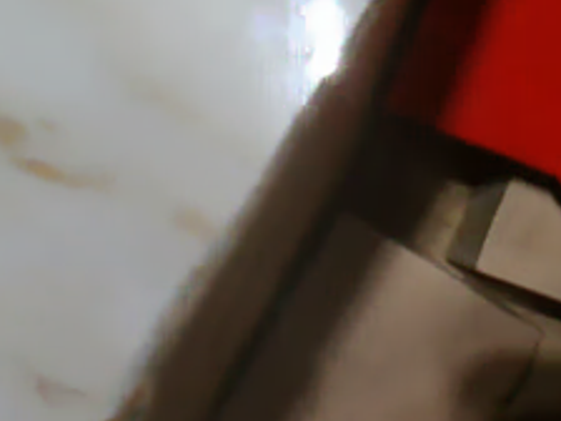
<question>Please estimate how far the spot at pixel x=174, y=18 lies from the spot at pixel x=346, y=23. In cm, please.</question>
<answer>about 5.1 centimeters</answer>
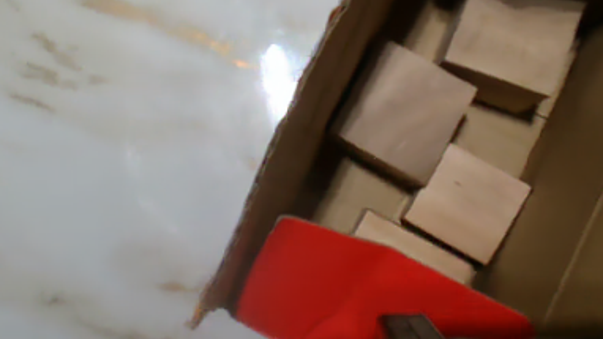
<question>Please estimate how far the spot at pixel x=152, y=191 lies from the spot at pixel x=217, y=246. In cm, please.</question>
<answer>about 5.3 centimeters</answer>
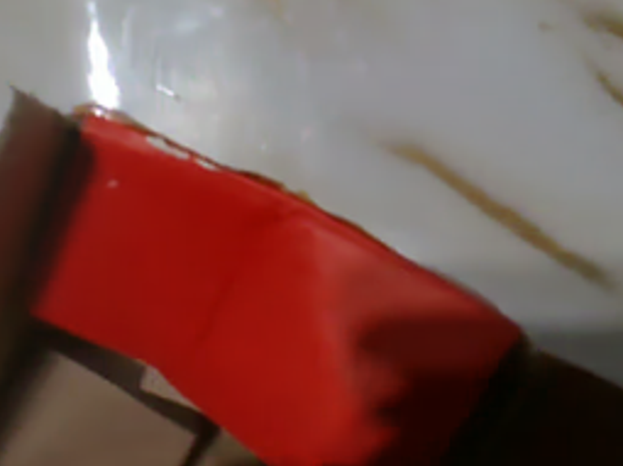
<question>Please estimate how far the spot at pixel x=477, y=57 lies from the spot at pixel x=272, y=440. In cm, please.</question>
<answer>about 19.2 centimeters</answer>
